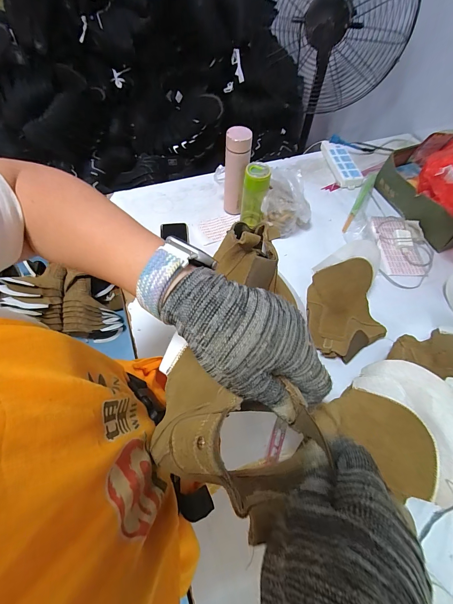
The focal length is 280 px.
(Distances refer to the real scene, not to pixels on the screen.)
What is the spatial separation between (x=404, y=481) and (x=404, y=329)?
387 millimetres

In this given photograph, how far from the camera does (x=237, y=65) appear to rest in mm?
1562

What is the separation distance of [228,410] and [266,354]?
53mm

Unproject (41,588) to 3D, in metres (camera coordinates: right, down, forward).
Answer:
(-0.095, 0.148, 0.143)

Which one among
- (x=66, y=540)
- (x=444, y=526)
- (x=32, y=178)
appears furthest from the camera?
(x=444, y=526)

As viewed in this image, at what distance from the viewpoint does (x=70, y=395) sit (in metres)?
0.212

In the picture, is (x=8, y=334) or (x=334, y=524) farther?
(x=8, y=334)

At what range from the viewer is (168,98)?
1.625 meters

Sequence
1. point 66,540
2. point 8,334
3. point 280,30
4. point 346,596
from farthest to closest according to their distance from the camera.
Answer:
point 280,30
point 8,334
point 66,540
point 346,596

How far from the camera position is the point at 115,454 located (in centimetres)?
22.9

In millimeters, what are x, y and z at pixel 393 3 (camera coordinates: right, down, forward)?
(545, -976, 907)

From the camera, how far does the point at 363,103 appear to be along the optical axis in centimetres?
141.0

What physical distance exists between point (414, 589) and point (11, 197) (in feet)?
1.182

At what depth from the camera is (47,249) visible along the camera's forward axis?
24.8 cm

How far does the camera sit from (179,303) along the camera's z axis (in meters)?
0.194

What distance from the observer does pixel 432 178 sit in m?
0.765

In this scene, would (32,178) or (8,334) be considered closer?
(8,334)

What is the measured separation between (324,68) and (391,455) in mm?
1397

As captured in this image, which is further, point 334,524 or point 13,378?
point 13,378

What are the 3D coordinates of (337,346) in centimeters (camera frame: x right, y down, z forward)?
(24.7, 9.9, 61.8)

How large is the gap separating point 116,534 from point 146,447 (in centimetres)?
8.9

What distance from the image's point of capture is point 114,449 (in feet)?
0.763

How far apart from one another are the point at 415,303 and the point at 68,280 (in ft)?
4.853
